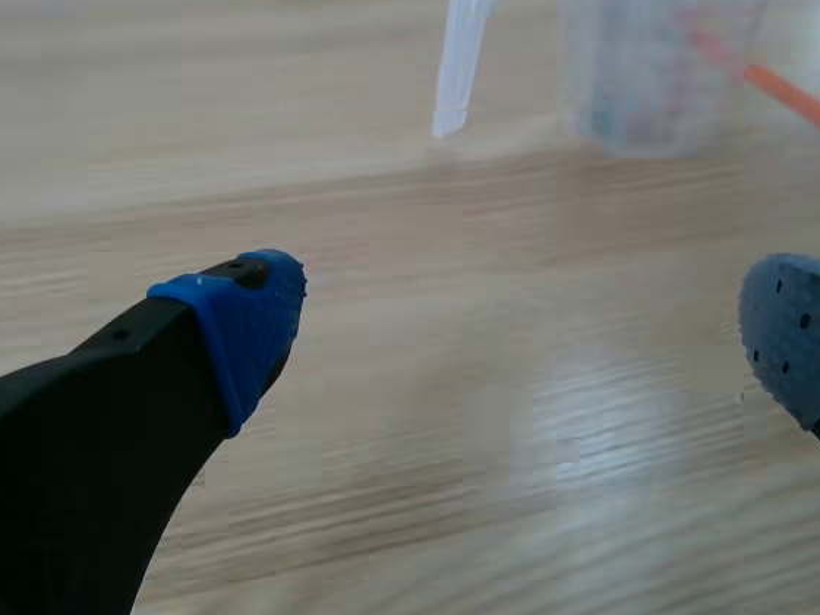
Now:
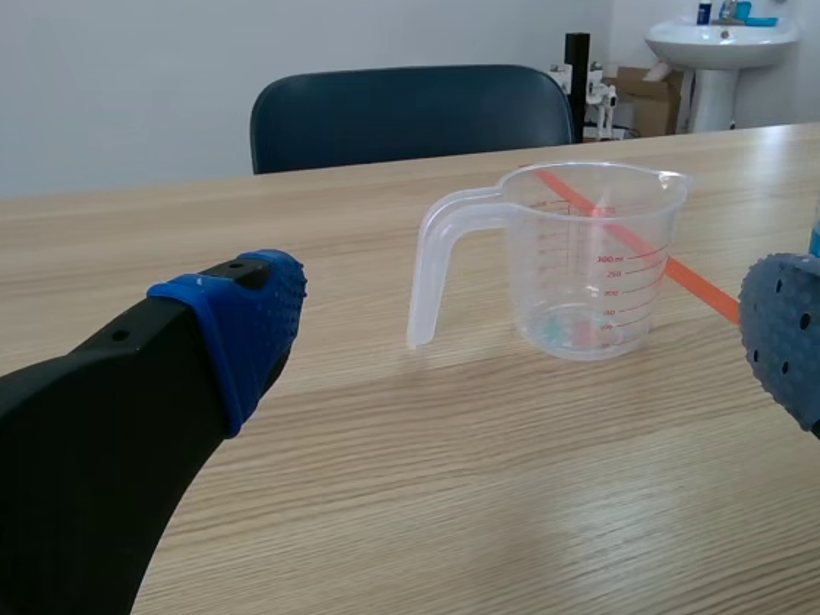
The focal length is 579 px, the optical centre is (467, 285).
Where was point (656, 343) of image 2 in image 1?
[724, 147]
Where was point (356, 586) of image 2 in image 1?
[370, 371]
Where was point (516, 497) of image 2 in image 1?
[552, 293]
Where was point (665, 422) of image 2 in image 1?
[730, 227]
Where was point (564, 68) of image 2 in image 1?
out of view
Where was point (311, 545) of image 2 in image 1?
[322, 329]
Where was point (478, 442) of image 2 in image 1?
[512, 238]
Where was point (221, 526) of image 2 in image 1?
hidden
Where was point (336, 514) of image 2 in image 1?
[350, 301]
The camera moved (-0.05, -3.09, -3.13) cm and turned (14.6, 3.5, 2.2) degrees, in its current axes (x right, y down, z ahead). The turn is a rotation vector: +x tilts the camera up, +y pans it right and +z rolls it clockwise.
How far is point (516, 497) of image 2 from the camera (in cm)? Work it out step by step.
Same point in image 1: (552, 293)
Lens distortion: small
With the camera's turn undone = (552, 293) rotated by (-14.6, -3.5, -2.2) degrees = (522, 441)
Shift in y = 441 - 497 = -56 px
Pixels from centre = 441 - 285 = 156 px
Depth = (focal length * move down - pixels from centre * move ahead) / shift = (579 * (-3.09) - 156 * (-3.13)) / (-56) = (-1789.11 - (-488.28)) / (-56) = -1300.83 / (-56) = 23.2 cm
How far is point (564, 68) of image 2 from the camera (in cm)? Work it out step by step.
Same point in image 1: out of view, so can't triangulate
Depth by eye ~ 193.8 cm
